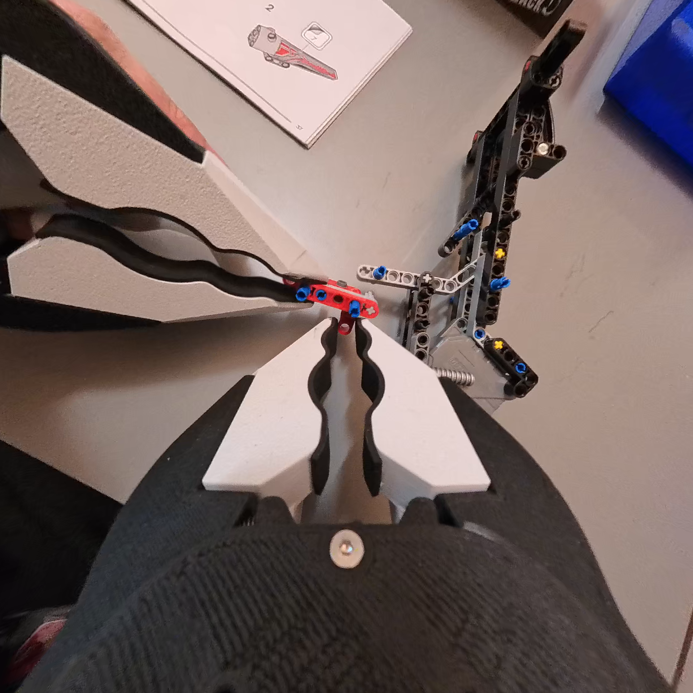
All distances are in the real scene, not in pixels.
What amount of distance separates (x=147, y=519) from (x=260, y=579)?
0.092 feet

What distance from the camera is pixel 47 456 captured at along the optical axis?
0.462 ft

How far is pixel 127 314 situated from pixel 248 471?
0.082 metres

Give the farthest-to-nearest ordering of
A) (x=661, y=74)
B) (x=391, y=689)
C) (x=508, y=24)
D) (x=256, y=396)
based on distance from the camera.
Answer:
(x=508, y=24)
(x=661, y=74)
(x=256, y=396)
(x=391, y=689)

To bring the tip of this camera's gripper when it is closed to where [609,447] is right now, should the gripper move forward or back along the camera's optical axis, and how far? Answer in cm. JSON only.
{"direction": "forward", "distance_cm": 5.3}

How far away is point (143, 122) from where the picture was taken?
0.077m

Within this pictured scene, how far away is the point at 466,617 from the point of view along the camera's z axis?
0.139 feet

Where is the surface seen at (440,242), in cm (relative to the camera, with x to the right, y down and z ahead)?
(6.3, -7.0, 19.6)

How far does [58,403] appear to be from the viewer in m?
0.144

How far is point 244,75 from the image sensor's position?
17.9 cm

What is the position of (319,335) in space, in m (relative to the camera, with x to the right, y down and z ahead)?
(-0.010, -0.004, 0.115)

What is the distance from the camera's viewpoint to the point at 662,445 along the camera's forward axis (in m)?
0.215

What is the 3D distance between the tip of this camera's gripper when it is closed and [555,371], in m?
0.158

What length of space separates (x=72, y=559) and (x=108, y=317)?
0.224 m

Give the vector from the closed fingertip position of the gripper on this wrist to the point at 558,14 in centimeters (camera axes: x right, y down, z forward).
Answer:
(15.8, -23.2, 6.3)

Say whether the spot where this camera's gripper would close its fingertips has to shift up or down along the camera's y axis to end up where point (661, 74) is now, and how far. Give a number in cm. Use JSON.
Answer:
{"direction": "up", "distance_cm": 17.7}

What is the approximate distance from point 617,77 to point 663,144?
73 millimetres

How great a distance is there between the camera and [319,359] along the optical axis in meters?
0.102

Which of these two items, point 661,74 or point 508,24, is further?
point 508,24

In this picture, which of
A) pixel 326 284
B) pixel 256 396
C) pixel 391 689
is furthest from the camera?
pixel 326 284

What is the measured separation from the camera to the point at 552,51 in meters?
0.128

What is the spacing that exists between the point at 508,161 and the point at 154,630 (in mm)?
197

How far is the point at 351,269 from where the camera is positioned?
0.596 ft

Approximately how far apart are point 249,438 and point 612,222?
302mm

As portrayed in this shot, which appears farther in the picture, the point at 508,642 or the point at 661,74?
the point at 661,74

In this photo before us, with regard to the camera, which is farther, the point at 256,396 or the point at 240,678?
the point at 256,396

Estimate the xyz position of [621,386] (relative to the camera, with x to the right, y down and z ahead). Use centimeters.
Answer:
(20.1, 2.9, 21.3)
